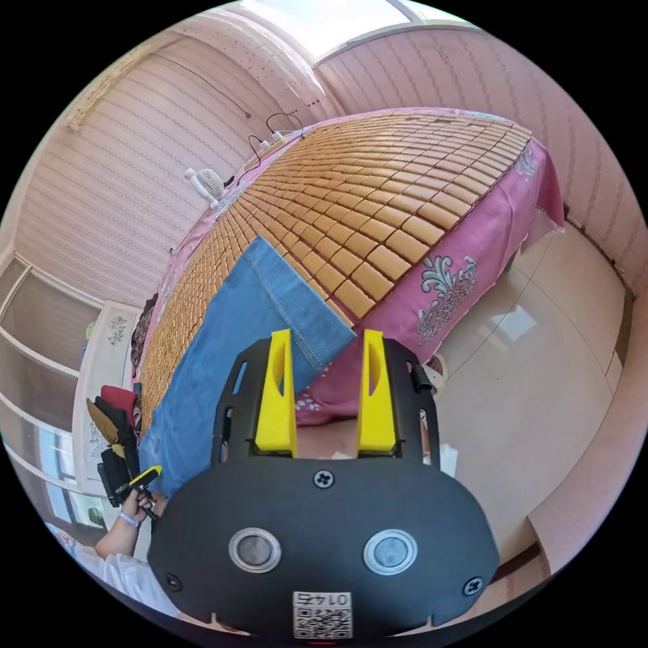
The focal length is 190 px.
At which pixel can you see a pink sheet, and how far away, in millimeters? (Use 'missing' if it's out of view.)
<439, 291>, 181 mm

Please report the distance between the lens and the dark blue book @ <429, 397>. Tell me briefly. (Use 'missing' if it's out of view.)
missing

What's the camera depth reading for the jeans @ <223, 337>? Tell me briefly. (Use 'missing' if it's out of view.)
Somewhere near 285 mm.

